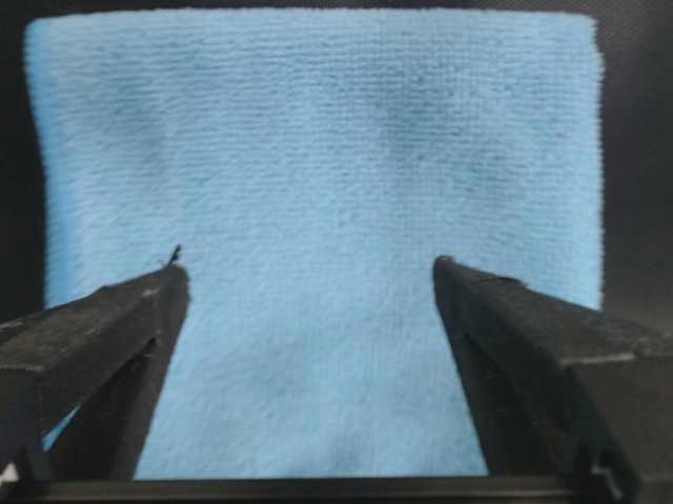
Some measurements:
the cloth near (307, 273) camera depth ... 0.175 meters.
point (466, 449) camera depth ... 0.184 meters.
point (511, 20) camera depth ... 0.162 meters.
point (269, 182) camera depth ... 0.169 meters.
